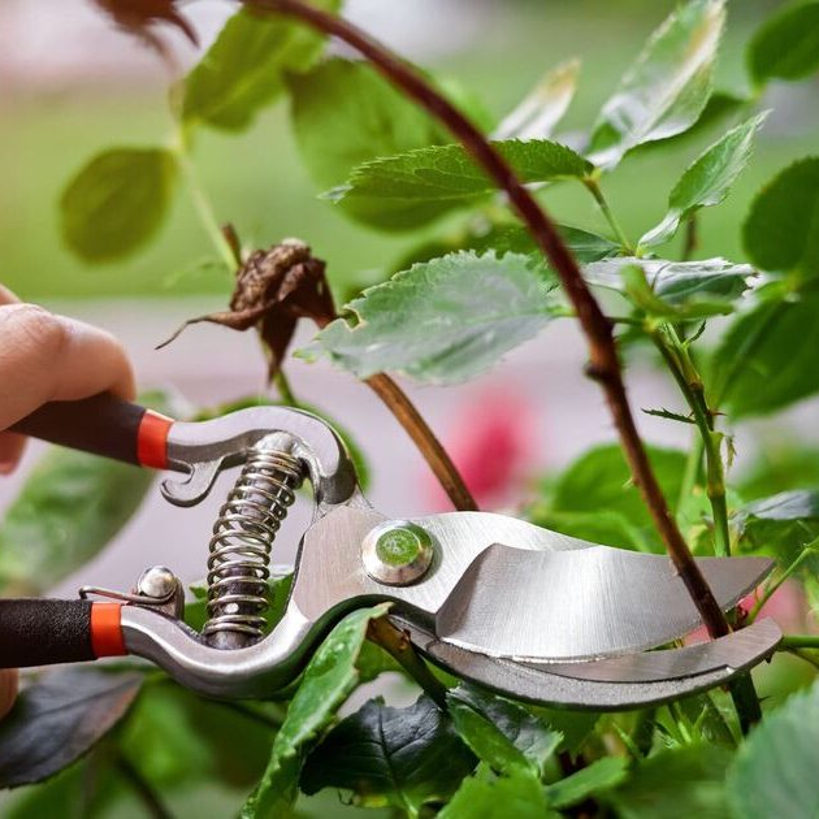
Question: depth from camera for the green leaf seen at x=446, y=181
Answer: 355mm.

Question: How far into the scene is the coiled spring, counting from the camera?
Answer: 368mm.

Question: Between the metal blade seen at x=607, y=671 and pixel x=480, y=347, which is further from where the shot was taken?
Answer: The metal blade seen at x=607, y=671.

